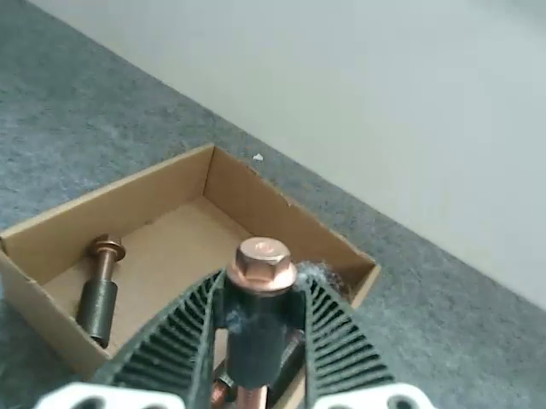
The spot at pixel 51,278 has a depth from the camera of 8.5 inches.
From the camera, the spot at pixel 68,308 is more distant than the copper bolt at 265,263 by 4.2 inches.
The segment joining the dark sleeve at 257,340 and the copper bolt at 265,263 has a length of 1.0 inches.
The dark sleeve at 257,340 appears at a camera distance of 4.4 inches.
The spot at pixel 235,223 lies at roughly 11.9 inches from the camera.
The spot at pixel 163,230 is at a depth of 10.7 inches.
From where the picture was taken, the spot at pixel 365,122 is about 13.8 inches away.
